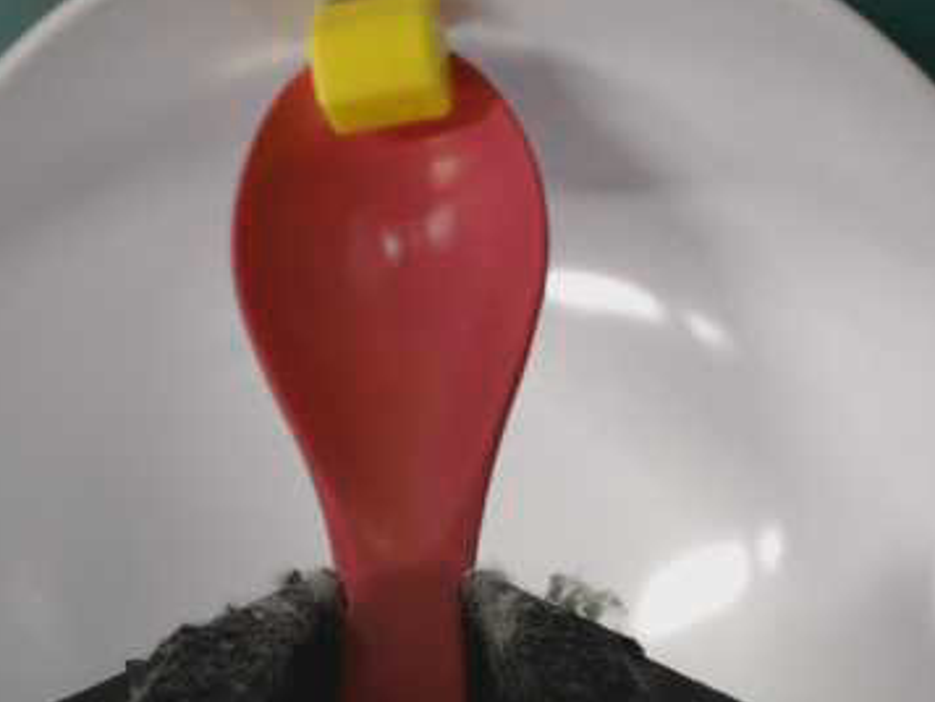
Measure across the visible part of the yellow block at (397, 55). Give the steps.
Actual size: about 1.5 cm
Endpoints: (313, 71), (447, 47)
Size in pixels = sqrt((447 - 313)^2 + (71 - 47)^2) = 136 px
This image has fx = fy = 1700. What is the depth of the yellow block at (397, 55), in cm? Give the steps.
Distance from the camera = focal length * actual size / size in pixels = 1700 * 1.5 / 136 = 18.8 cm
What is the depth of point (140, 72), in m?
0.204
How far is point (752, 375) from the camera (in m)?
0.226
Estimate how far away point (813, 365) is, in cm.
21.9
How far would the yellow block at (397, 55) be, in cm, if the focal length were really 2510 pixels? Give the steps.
Distance from the camera = focal length * actual size / size in pixels = 2510 * 1.5 / 136 = 27.7 cm
